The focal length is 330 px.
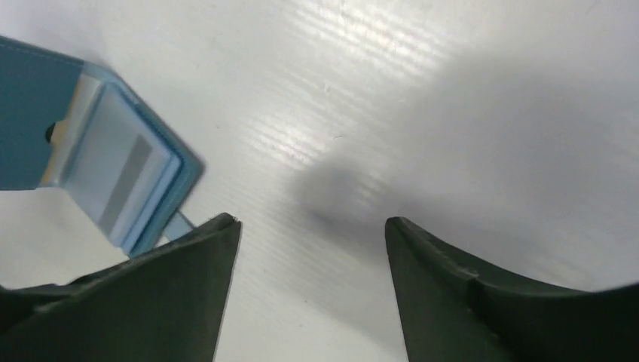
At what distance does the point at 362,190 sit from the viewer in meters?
0.166

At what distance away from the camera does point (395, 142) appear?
0.154 m

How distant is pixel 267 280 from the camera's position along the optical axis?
20.4 centimetres

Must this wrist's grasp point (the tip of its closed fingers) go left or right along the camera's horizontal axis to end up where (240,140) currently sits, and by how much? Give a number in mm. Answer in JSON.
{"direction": "left", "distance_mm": 41}

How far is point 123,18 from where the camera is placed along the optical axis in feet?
0.627

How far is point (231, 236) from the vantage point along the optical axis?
0.138 meters

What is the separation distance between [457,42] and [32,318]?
15.3 cm

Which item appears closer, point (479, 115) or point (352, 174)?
point (479, 115)

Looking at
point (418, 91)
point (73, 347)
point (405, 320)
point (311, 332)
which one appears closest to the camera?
point (73, 347)

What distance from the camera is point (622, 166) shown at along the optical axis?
0.409ft

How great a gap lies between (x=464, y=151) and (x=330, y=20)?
0.279 feet

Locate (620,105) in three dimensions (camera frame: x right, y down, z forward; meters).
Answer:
(0.113, -0.028, 0.120)

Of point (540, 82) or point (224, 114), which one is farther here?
point (224, 114)

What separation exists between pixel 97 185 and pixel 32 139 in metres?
0.047

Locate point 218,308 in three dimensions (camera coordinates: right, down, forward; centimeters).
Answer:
(-3.7, 4.8, 12.0)

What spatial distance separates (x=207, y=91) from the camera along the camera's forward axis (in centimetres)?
18.3

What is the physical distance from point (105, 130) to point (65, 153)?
0.045 meters

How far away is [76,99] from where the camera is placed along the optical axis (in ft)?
0.695

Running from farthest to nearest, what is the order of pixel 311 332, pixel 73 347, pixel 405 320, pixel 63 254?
1. pixel 63 254
2. pixel 311 332
3. pixel 405 320
4. pixel 73 347

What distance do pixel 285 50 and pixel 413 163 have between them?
8.3 centimetres

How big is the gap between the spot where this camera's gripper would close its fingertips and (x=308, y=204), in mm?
30

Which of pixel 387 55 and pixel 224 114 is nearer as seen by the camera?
pixel 387 55

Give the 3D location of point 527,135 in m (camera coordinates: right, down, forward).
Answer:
(0.087, -0.018, 0.133)

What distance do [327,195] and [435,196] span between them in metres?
0.054

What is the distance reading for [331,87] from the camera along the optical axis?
0.517 feet

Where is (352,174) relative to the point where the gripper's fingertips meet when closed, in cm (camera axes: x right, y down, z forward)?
(2.0, -2.1, 1.6)

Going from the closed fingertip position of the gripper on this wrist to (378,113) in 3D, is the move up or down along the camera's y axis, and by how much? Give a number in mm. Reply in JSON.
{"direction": "up", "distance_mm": 49}
